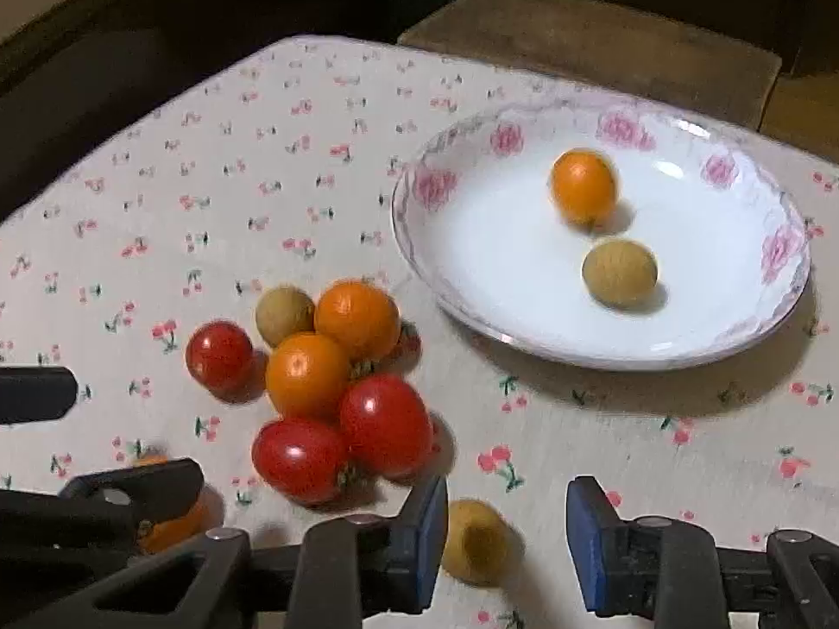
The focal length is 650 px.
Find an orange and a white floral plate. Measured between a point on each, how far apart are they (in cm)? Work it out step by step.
Orange: pixel (357, 315), depth ≈ 23.6 cm
White floral plate: pixel (482, 234), depth ≈ 29.9 cm
Gap in the image plane ≈ 6.0 cm
Depth gap = 29.9 - 23.6 = 6.3 cm
Total distance = sqrt(gap in the image plane^2 + depth gap^2) = sqrt(6.0^2 + 6.3^2) = 8.7 cm
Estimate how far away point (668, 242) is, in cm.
30.0
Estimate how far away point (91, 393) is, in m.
0.238
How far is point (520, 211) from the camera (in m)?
0.311
